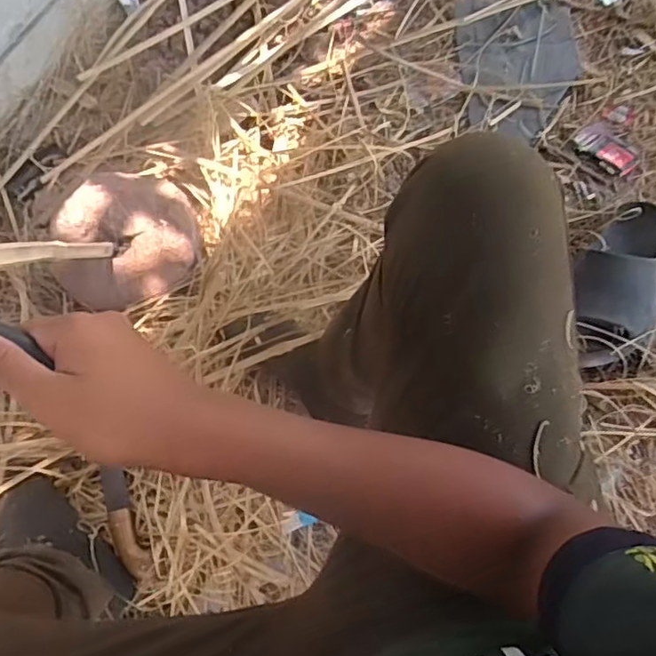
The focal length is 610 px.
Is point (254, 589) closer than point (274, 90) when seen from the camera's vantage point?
Yes

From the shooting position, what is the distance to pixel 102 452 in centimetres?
32.4

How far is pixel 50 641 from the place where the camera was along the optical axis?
1.285ft

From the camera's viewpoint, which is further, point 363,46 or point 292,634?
point 363,46

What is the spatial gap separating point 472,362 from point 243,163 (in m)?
0.670

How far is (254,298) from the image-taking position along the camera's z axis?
897mm

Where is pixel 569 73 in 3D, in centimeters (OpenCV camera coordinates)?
(38.9, -41.1, 99.0)

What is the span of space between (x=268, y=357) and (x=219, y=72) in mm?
542

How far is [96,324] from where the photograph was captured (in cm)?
34.6

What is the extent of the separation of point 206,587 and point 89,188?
57.2 centimetres

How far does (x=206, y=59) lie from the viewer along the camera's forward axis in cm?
104.6

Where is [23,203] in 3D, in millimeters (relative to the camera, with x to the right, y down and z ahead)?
(-493, -202, 983)

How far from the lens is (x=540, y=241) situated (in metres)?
0.425

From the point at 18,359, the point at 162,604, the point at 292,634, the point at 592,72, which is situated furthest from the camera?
the point at 592,72

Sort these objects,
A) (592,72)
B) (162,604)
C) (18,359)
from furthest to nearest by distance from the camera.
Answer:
1. (592,72)
2. (162,604)
3. (18,359)

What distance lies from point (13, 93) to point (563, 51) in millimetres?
916

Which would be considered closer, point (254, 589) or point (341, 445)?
point (341, 445)

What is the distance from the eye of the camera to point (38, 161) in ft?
3.322

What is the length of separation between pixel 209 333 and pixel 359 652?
0.518m

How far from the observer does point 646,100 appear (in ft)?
3.178

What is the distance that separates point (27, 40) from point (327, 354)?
2.474 feet

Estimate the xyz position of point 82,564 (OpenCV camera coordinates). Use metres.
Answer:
(-0.282, 0.271, 0.693)

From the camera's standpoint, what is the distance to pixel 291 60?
1065mm
